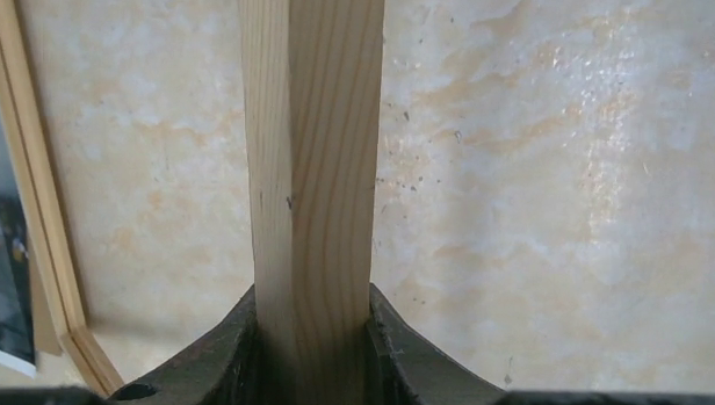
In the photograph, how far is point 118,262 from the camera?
0.37 m

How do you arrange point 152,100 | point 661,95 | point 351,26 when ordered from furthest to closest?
point 152,100, point 661,95, point 351,26

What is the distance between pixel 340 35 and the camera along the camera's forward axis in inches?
3.59

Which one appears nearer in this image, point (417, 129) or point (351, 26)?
point (351, 26)

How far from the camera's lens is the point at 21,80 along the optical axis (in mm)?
329

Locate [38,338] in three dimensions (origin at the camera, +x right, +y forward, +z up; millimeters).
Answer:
(-283, 423, -120)

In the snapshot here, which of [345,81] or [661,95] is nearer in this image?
[345,81]

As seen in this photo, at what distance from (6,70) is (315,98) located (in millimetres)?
336

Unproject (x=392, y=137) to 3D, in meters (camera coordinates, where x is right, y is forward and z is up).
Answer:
(0.019, 0.285, 0.036)

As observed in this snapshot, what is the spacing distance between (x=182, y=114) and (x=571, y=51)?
8.76 inches

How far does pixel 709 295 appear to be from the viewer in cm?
27.5

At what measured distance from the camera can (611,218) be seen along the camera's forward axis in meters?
0.27

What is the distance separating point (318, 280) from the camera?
0.10m

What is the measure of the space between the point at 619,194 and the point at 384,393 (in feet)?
0.77

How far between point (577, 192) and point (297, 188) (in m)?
0.22

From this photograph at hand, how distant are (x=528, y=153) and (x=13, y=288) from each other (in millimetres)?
418

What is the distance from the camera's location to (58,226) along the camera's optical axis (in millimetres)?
371

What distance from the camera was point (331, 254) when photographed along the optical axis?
4.04 inches

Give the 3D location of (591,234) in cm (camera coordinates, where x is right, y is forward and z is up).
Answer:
(12.7, 27.9, -1.8)

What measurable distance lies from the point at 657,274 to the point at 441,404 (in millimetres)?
263

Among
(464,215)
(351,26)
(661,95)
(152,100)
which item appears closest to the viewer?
(351,26)

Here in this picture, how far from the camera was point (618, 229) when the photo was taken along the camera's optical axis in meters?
0.28

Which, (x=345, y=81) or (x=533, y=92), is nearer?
(x=345, y=81)
